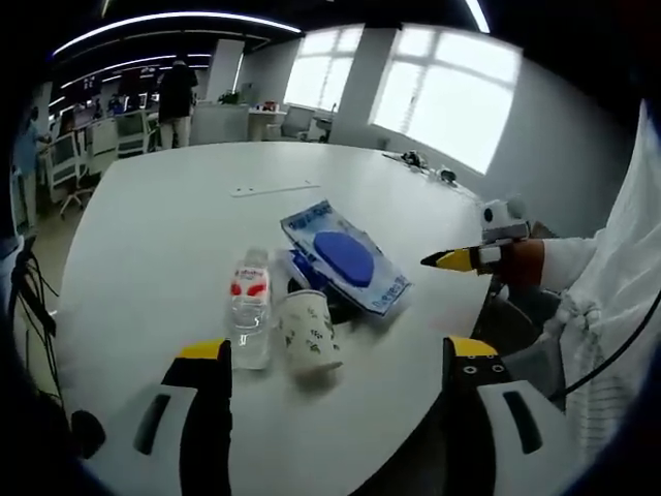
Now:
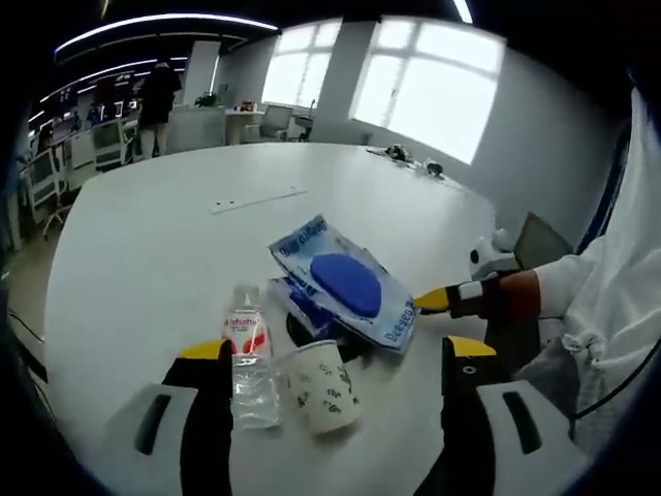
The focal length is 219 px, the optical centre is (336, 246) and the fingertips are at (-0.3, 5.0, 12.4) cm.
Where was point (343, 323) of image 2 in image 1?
[336, 288]
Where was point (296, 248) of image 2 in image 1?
[303, 225]
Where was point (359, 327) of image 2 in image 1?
[350, 292]
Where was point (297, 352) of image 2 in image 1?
[289, 297]
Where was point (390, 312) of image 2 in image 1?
[380, 285]
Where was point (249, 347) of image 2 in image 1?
[252, 291]
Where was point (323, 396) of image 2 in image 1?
[307, 335]
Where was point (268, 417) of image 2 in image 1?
[258, 361]
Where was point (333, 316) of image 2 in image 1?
[327, 280]
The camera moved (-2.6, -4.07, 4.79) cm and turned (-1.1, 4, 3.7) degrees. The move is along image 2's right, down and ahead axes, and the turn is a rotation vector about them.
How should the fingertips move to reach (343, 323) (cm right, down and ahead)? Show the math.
Same point in image 1: (336, 288)
Lens distortion: too large to triangulate
Estimated depth: about 24.6 cm
Right of the camera: about 0.8 cm
Down from the camera: about 9.1 cm
Offset = (right, down, depth) - fingertips = (0.8, 9.1, 24.6) - (-0.3, 5.0, 12.4) = (1.1, 4.1, 12.2) cm
Would closing now pinch that exact spot? no
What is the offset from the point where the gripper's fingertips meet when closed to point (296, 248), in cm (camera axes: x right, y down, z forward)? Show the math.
Same point in image 1: (303, 225)
Lens distortion: small
Without the rotation = (303, 225) rotated by (1.1, -4, -3.7) degrees = (286, 223)
Shift in y = 223 - 248 = -25 px
Pixels from centre = 223 - 246 = -23 px
Depth = (focal length * move down - pixels from centre * move ahead) / shift = (219 * (-4.07) - (-23) * 4.79) / (-25) = (-891.33 - (-110.17)) / (-25) = -781.16 / (-25) = 31.2 cm
Right of the camera: about -5.9 cm
Down from the camera: about 0.3 cm
Offset = (right, down, depth) - fingertips = (-5.9, 0.3, 31.2) - (-0.3, 5.0, 12.4) = (-5.6, -4.7, 18.8) cm
Would closing now pinch that exact spot? no
